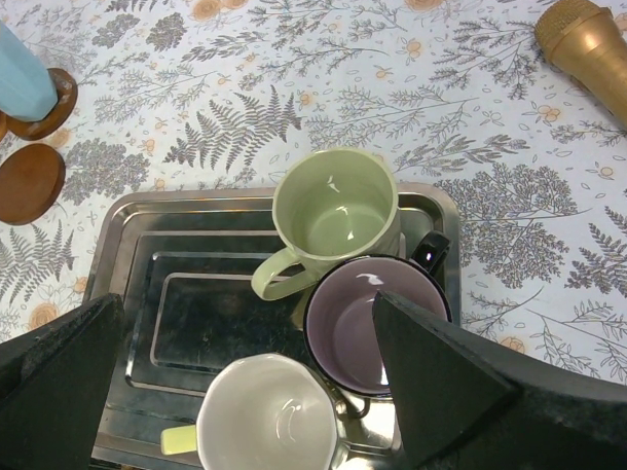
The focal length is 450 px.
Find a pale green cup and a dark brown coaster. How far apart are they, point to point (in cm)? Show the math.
Pale green cup: pixel (334, 197), depth: about 37.8 cm
Dark brown coaster: pixel (29, 179), depth: about 54.2 cm
Difference across the image: about 34.5 cm
Depth difference = 54.2 - 37.8 = 16.4 cm
Distance = sqrt(difference across the image^2 + depth difference^2) = sqrt(34.5^2 + 16.4^2) = 38.2 cm
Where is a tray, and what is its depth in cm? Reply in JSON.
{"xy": [186, 243], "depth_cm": 44.6}
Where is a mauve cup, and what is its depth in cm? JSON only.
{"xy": [337, 325], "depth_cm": 30.4}
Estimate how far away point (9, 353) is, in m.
0.09
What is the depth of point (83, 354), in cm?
11.5
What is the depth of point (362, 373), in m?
0.28
